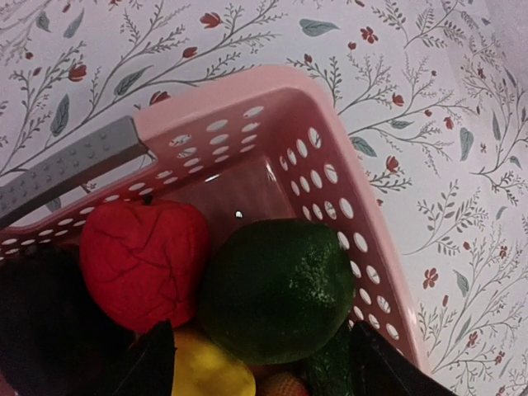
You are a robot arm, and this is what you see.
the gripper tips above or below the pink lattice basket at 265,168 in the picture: below
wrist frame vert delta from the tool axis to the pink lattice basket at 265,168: up: 1.1 in
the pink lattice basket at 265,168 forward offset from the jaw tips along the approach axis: 3.9 in
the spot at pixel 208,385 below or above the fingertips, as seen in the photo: below
